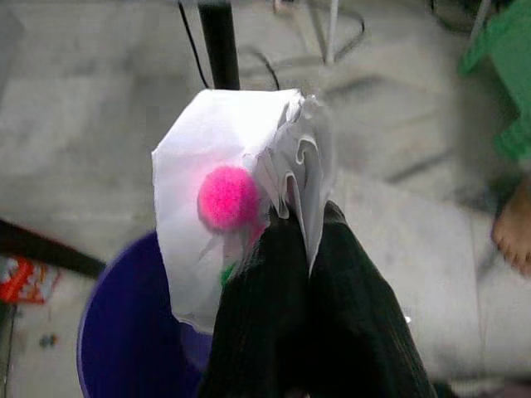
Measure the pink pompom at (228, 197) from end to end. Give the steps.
True span ≈ 2.0 cm
Edge pixels: (228, 167), (228, 229)
Span in pixels = 229 - 167 = 62 px
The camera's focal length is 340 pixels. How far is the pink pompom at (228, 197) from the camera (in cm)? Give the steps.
Depth = focal length × true span / span in pixels = 340 × 2.0 / 62 = 11.0 cm
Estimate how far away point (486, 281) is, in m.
0.706
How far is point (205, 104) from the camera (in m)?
0.120
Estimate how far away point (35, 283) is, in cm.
64.7
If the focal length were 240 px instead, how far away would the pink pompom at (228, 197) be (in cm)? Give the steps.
Depth = focal length × true span / span in pixels = 240 × 2.0 / 62 = 7.7 cm
